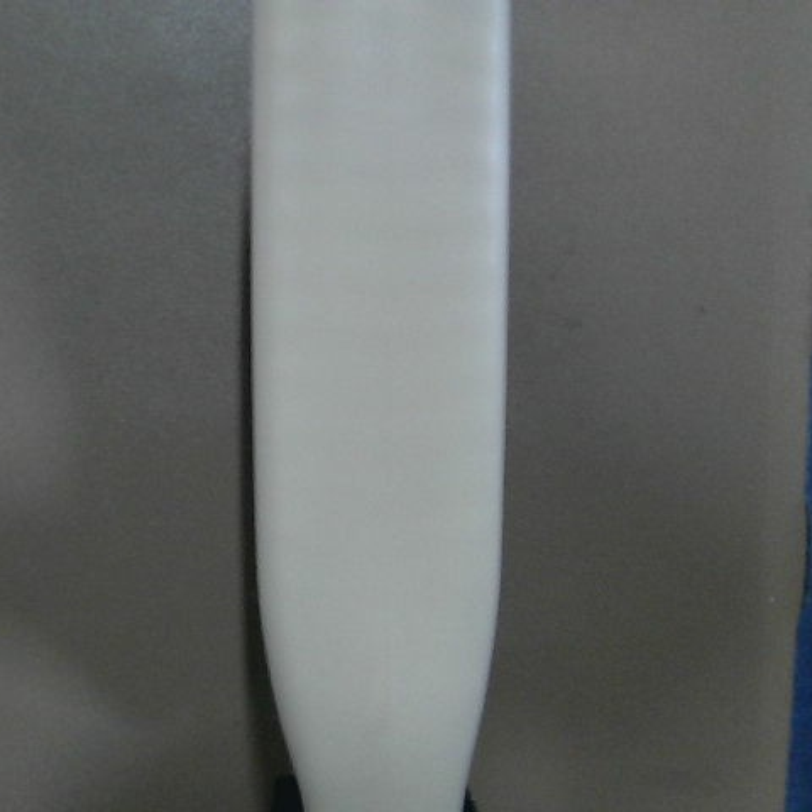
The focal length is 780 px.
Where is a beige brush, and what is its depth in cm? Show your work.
Location: (384, 422)
Endpoints: (253, 404), (505, 406)
Size in the image = √((505 - 253)² + (406 - 404)²) = 252 px
True size ≈ 4.3 cm
Distance from the camera = focal length · true size / size in the image = 780 · 4.3 / 252 = 13.3 cm
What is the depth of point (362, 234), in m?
0.12
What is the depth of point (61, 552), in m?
0.17
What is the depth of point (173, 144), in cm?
17.0
